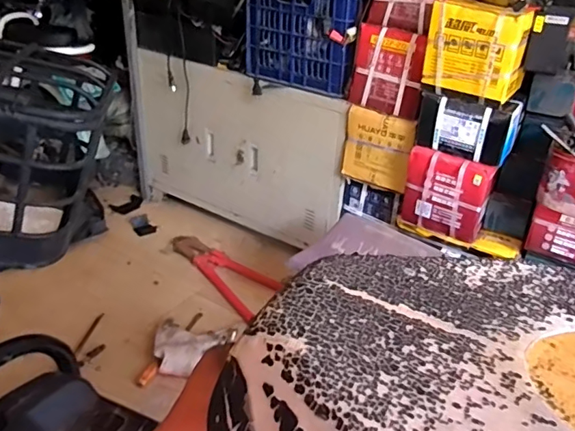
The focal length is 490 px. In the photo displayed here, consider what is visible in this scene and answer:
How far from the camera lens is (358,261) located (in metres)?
0.33

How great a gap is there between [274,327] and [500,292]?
141 millimetres

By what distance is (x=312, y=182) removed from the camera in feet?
4.78

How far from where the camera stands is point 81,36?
1.53m

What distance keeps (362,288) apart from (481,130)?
872 mm

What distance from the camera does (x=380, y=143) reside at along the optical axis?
4.068 ft

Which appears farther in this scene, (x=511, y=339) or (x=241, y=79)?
(x=241, y=79)

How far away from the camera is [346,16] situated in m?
1.19

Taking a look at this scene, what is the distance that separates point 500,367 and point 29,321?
1.35 metres

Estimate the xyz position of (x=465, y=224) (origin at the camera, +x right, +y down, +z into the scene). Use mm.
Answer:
(427, 21, 1137)

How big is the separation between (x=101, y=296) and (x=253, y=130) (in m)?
0.63

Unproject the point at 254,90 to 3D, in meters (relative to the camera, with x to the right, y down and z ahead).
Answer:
(-0.088, -0.355, 1.407)

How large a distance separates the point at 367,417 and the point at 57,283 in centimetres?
145.1

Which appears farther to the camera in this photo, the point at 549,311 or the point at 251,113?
the point at 251,113

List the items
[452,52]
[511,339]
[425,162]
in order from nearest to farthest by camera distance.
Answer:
[511,339] → [452,52] → [425,162]

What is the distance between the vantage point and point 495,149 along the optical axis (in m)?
1.05

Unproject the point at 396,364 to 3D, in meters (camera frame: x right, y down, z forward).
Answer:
(0.055, 0.074, 0.247)

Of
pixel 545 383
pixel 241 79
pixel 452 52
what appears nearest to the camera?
pixel 545 383

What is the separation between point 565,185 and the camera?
0.94m

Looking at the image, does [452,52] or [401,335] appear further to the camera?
[452,52]

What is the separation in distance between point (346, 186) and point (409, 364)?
1.16 metres

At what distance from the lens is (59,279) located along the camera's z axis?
60.18 inches

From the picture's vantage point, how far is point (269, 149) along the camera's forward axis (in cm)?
150.3
